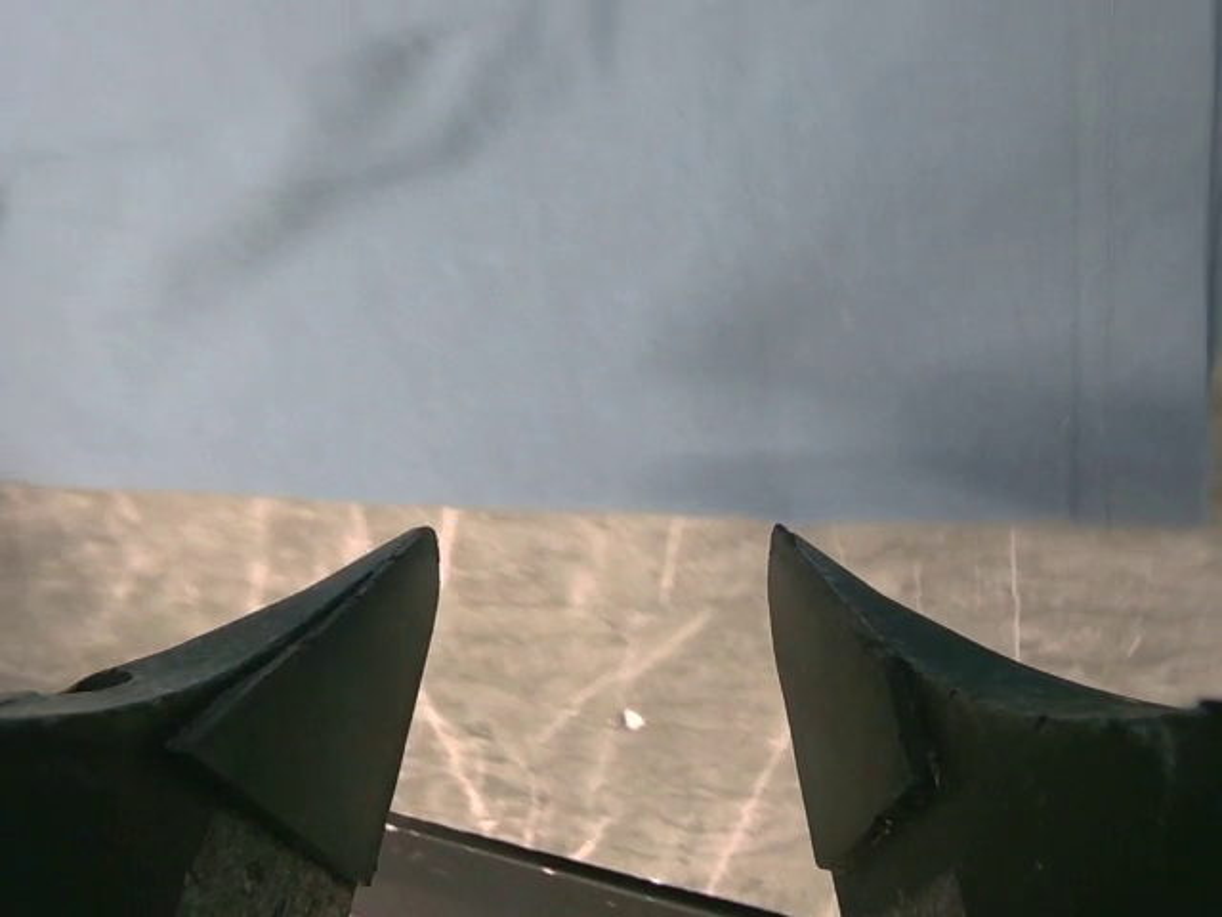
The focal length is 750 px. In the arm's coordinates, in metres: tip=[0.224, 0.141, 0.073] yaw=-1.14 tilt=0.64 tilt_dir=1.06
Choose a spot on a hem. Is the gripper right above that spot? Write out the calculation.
Hem: at (611, 497)
Where the gripper would land: (704, 442)
Error right in the image ≈ -0.027 m
Error up in the image ≈ -0.021 m
Image right, in the arm's axes = (cos(yaw), sin(yaw)) = (cos(-1.14), sin(-1.14)) = (0.418, -0.909)
Image up, in the arm's axes = (-sin(yaw), cos(yaw)) = (0.909, 0.418)
Move = error right × image right + error up × image up = -0.027 × (0.418, -0.909) + (-0.021) × (0.909, 0.418) = (-0.030, 0.016) m
Target = tip + move = (0.224, 0.141) + (-0.030, 0.016) = (0.194, 0.157) m
Length of the move = √((-0.030)² + 0.016²) = 0.034 m
Lined up (within 0.02 m)? 0.034 ≥ 0.02, so no
